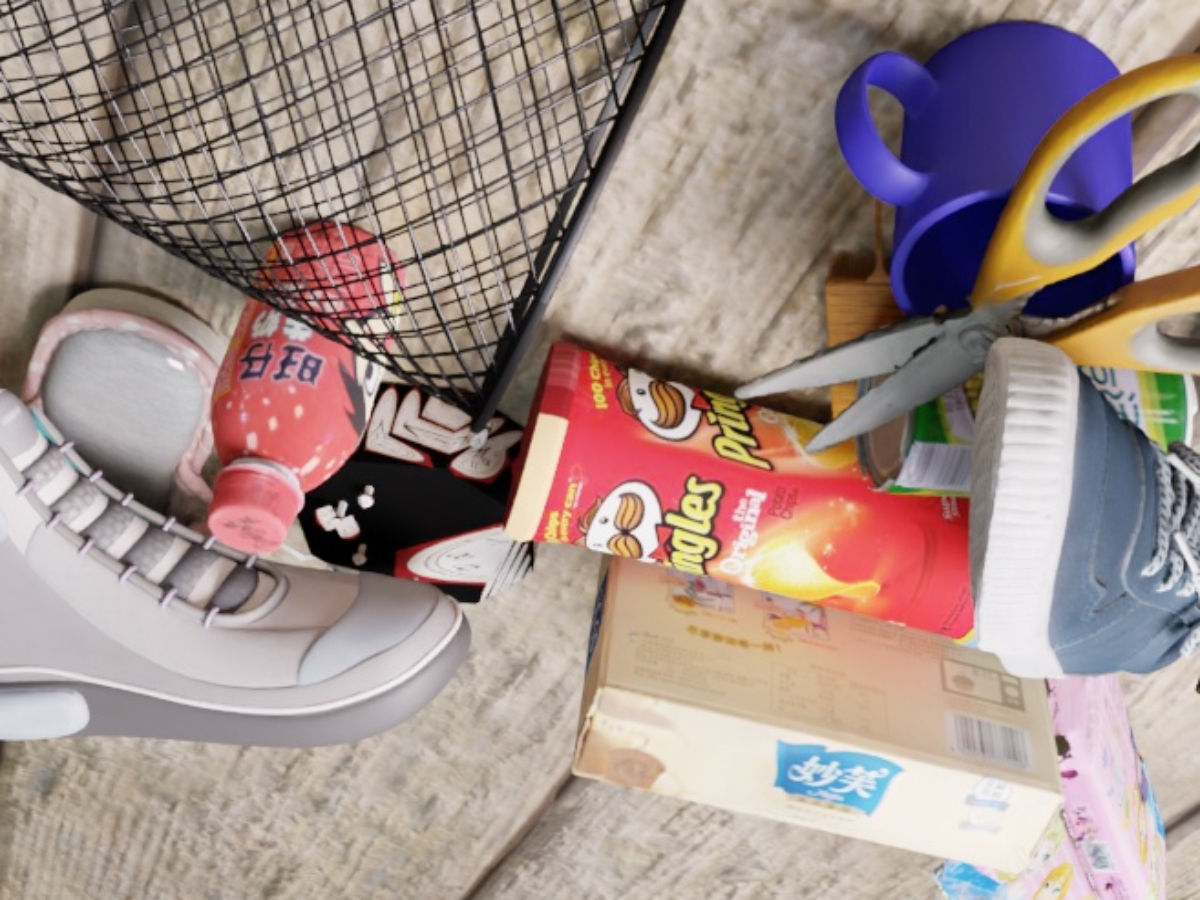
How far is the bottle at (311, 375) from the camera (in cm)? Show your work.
Edge pixels: (353, 224), (243, 552)
Real span parallel to the image plane ≈ 13.7 cm
Apparent span = √((353 − 243)² + (552 − 224)²) = 346 px
Focal length ≈ 1680 px
Depth = focal length × real span ÷ apparent span = 1680 × 13.7 ÷ 346 = 66.5 cm
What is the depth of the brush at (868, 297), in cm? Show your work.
Edge pixels: (879, 203), (833, 416)
Real span parallel to the image plane ≈ 8.8 cm
Apparent span = √((879 − 833)² + (416 − 203)²) = 218 px
Depth = focal length × real span ÷ apparent span = 1680 × 8.8 ÷ 218 = 67.8 cm
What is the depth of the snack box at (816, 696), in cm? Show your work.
Edge pixels: (586, 665), (1061, 780)
Real span parallel to the image plane ≈ 22.2 cm
Apparent span = √((1061 − 586)² + (780 − 665)²) = 489 px
Depth = focal length × real span ÷ apparent span = 1680 × 22.2 ÷ 489 = 76.3 cm
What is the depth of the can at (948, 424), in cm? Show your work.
Edge pixels: (858, 467), (1193, 383)
Real span parallel to the image plane ≈ 13.6 cm
Apparent span = √((1193 − 858)² + (467 − 383)²) = 345 px
Depth = focal length × real span ÷ apparent span = 1680 × 13.6 ÷ 345 = 66.2 cm
